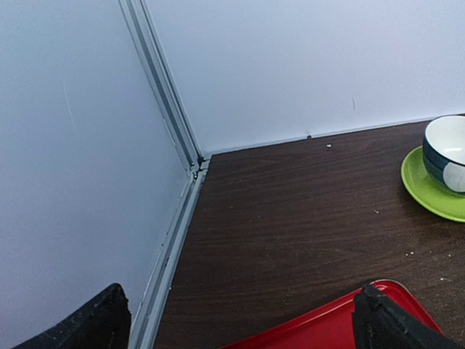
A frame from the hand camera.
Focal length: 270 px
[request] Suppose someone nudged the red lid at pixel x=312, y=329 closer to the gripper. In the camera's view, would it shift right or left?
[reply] Left.
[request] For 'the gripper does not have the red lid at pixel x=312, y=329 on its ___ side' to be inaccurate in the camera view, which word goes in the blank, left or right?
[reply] Right.
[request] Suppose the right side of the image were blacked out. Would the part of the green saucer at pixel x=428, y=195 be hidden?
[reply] Yes.
